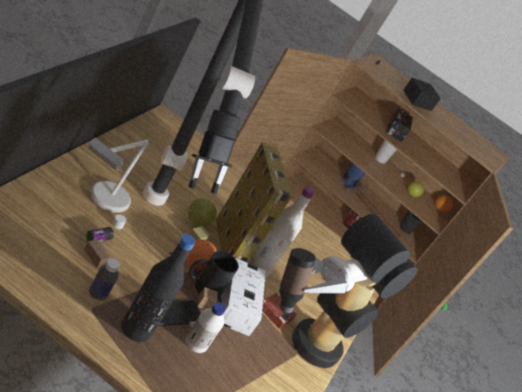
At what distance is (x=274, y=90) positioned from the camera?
9.288 feet

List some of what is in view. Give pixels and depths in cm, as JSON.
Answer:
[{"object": "bottle", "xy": [295, 278], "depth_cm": 151.4}]

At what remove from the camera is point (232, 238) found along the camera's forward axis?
2.01 metres

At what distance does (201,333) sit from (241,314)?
0.483 ft

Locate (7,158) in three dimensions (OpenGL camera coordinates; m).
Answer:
(-0.615, 0.090, -1.801)

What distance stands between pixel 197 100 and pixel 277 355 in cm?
68.5

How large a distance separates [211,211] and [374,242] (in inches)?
23.11

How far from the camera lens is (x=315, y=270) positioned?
1626 mm

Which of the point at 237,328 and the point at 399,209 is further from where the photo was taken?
the point at 399,209

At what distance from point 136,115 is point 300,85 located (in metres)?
0.77

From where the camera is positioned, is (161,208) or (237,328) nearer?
(237,328)

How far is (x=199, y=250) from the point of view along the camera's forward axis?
6.268 feet

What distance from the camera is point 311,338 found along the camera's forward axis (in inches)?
74.90

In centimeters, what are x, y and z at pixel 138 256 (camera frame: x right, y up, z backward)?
(-31.3, -15.3, -189.3)

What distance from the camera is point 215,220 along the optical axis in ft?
7.07

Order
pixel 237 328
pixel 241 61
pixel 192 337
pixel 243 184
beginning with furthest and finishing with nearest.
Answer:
pixel 243 184
pixel 237 328
pixel 192 337
pixel 241 61

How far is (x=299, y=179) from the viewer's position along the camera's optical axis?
3421mm

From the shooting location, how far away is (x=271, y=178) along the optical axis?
1.88m
